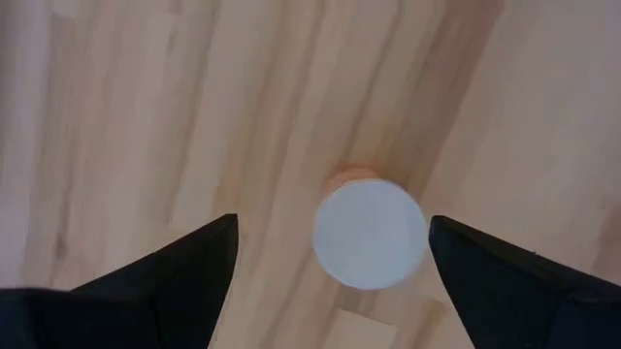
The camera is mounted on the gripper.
Looking through the camera, the spot at pixel (493, 254) is about 7.7 centimeters away.
With the spot at pixel (209, 261) set to zero depth, the spot at pixel (522, 187) sits at 10.3 centimeters.
The spot at pixel (463, 274) and the spot at pixel (156, 91) differ in depth, and the closer of them is the spot at pixel (463, 274).
From the look of it, the spot at pixel (497, 112) is 17.6 centimeters from the camera.
The range from the camera to the spot at pixel (237, 165) is 18.8 centimeters.
